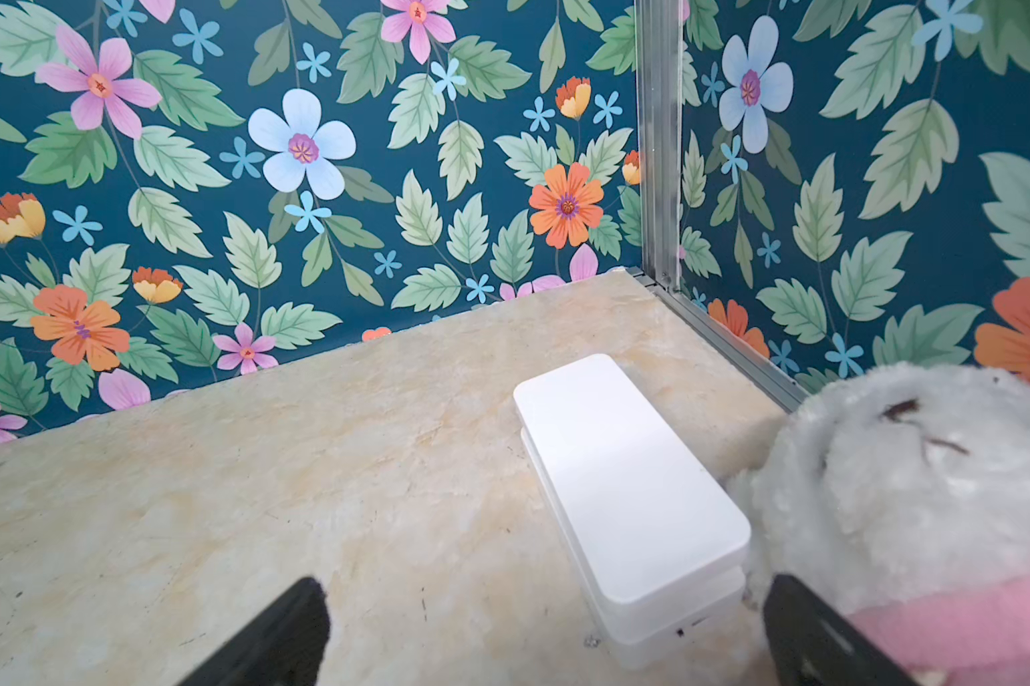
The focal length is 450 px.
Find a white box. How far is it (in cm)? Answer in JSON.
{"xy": [654, 526], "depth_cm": 19.3}
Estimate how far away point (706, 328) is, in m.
0.420
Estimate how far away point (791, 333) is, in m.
0.382
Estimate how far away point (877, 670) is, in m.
0.068
